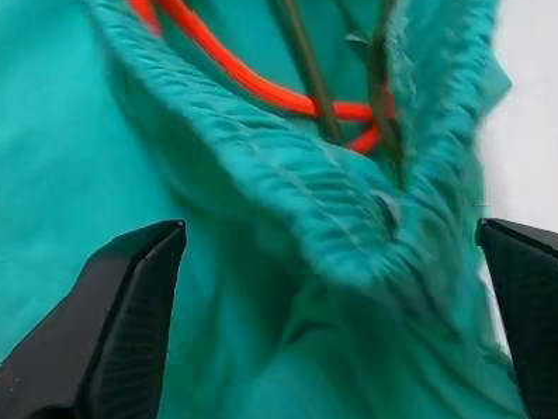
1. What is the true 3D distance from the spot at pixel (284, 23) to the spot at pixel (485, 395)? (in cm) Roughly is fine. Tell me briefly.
Best guess: 12 centimeters.
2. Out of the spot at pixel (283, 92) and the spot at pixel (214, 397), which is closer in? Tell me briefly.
That's the spot at pixel (214, 397).
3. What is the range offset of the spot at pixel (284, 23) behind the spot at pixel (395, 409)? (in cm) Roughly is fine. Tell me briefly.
The spot at pixel (284, 23) sits 7 centimeters further back.
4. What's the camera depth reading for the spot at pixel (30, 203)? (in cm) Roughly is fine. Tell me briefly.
About 14 centimeters.
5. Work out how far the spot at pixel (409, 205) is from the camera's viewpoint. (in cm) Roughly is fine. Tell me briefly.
It's 9 centimeters away.
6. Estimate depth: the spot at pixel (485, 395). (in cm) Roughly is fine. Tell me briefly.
10 centimeters.
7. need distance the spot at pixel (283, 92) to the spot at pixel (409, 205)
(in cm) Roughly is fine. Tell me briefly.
Close to 8 centimeters.
